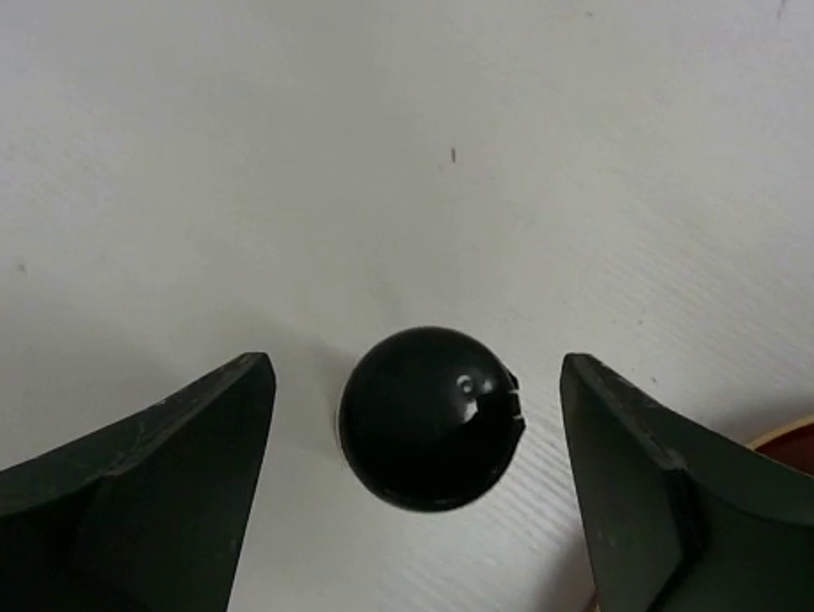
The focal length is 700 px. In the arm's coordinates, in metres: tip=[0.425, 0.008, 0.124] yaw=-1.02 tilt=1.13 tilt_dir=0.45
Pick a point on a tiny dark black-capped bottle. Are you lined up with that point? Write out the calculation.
Tiny dark black-capped bottle: pixel (432, 426)
Going straight down, the gripper lands at: (411, 372)
Offset right in the picture ≈ 0.005 m
Offset up in the picture ≈ -0.011 m
Picture right, in the arm's axes = (cos(yaw), sin(yaw)) = (cos(-1.02), sin(-1.02)) = (0.523, -0.852)
Picture up, in the arm's axes = (-sin(yaw), cos(yaw)) = (0.852, 0.523)
Move = offset right · picture right + offset up · picture up = 0.005 · (0.523, -0.852) + (-0.011) · (0.852, 0.523) = (-0.007, -0.010) m
Goal = tip + move = (0.425, 0.008) + (-0.007, -0.010) = (0.418, -0.002) m
Length of the move = √((-0.007)² + (-0.010)²) = 0.012 m
Lined up (within 0.02 m)? 0.012 < 0.02, so yes
